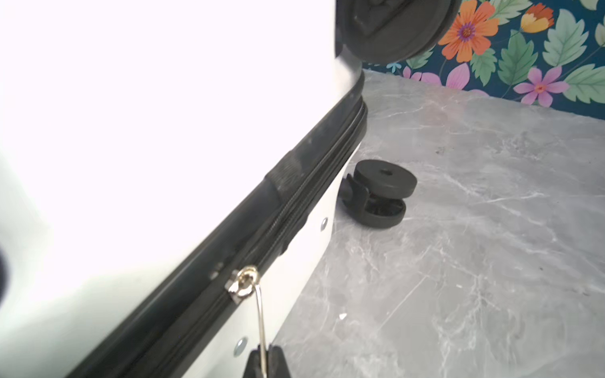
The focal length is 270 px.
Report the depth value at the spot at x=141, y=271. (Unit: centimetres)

Approx. 7.0 cm.

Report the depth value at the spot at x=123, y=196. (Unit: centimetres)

Approx. 6.0 cm.

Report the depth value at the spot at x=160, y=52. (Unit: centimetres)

Approx. 6.2 cm.

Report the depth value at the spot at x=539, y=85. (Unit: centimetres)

Approx. 50.3 cm.

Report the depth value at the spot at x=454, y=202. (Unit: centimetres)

Approx. 30.9 cm.

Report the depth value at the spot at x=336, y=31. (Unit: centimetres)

Approx. 14.9 cm.

